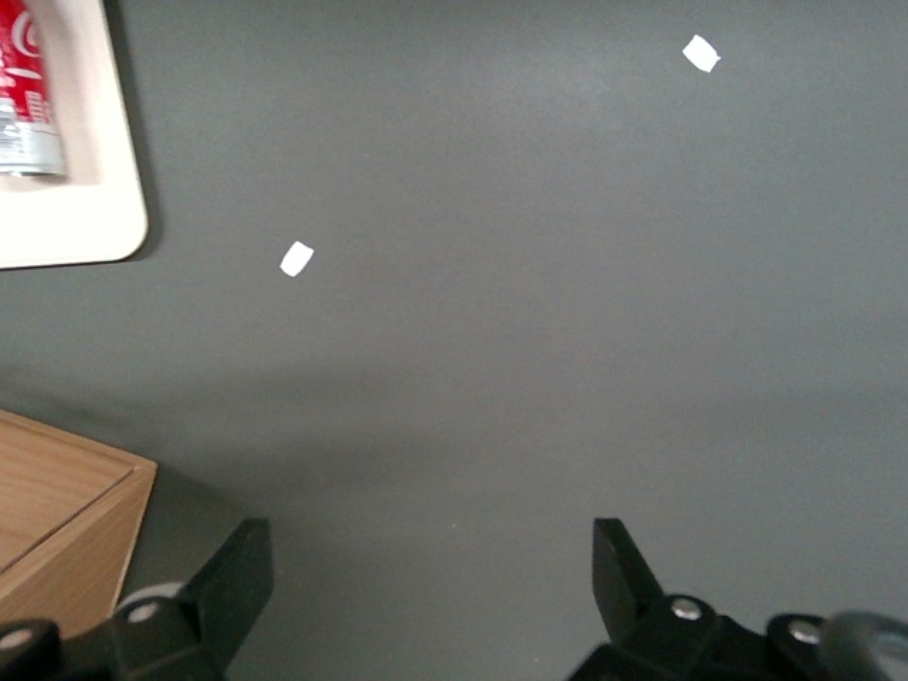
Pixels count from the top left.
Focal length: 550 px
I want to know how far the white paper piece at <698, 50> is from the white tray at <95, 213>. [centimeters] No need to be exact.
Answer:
52
